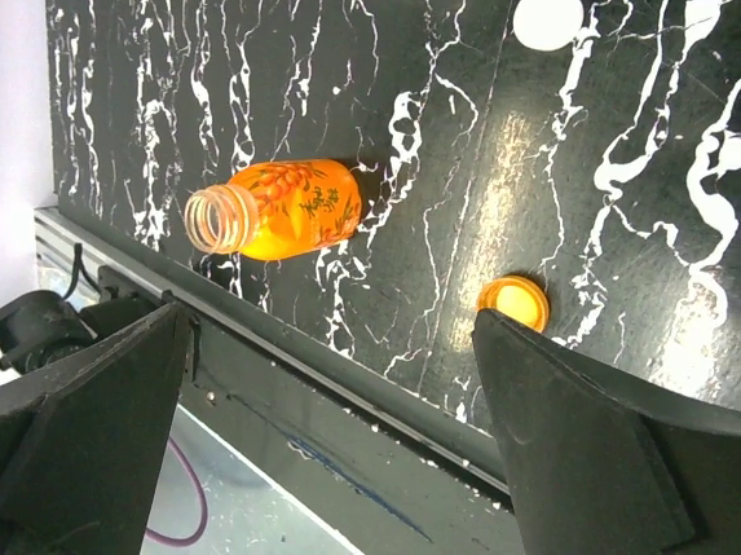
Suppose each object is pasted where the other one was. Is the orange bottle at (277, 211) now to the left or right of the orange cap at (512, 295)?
right

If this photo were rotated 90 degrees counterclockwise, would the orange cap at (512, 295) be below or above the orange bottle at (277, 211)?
above

